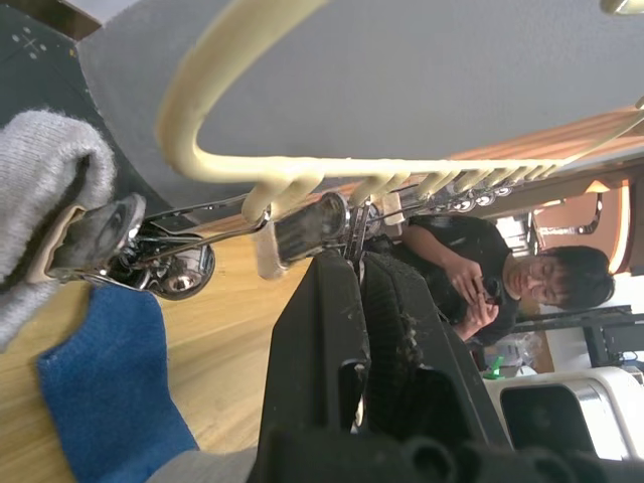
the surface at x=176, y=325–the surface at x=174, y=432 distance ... 9.1 centimeters.
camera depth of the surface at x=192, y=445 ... 32.8 centimeters.
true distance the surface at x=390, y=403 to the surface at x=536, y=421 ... 9.9 centimeters.
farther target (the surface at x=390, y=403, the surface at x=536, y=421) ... The surface at x=536, y=421.
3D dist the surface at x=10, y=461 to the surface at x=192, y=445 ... 12.7 centimeters.
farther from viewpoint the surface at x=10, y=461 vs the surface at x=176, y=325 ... The surface at x=176, y=325.
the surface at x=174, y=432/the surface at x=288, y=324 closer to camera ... The surface at x=288, y=324.
